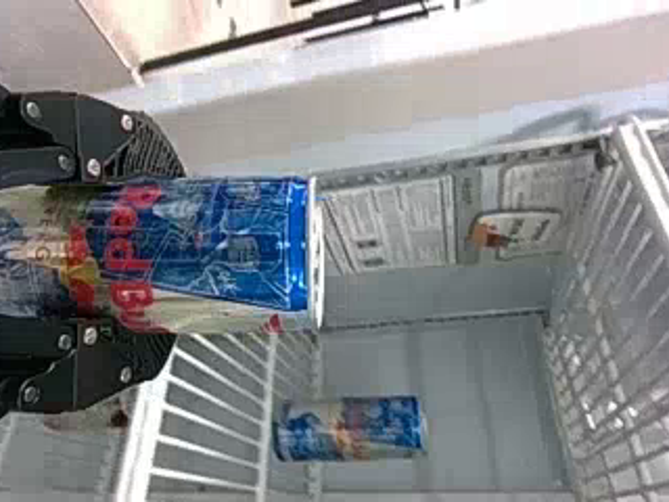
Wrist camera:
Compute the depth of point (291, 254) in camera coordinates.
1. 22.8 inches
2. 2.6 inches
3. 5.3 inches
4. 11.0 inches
3
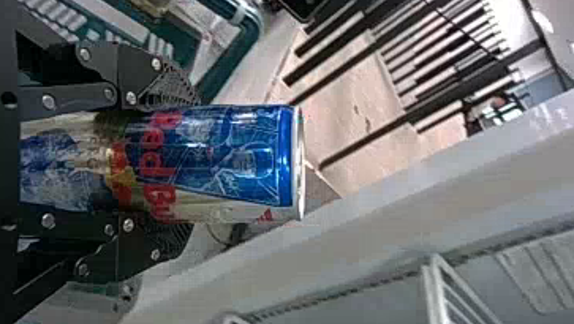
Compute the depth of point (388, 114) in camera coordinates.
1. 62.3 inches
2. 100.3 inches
2
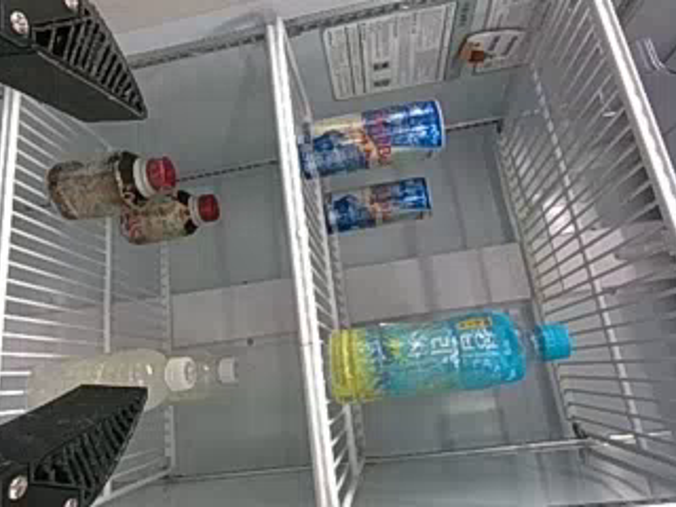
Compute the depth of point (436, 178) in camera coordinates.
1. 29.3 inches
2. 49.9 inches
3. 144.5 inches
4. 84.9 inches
1
